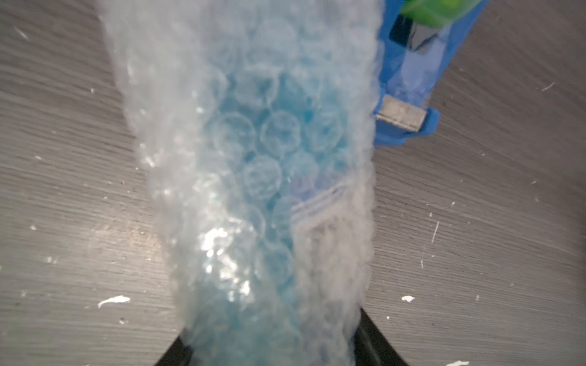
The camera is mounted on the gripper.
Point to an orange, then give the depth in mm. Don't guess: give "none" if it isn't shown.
none
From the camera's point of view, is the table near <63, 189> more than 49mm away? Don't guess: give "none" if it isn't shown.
yes
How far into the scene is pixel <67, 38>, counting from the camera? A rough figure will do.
90mm
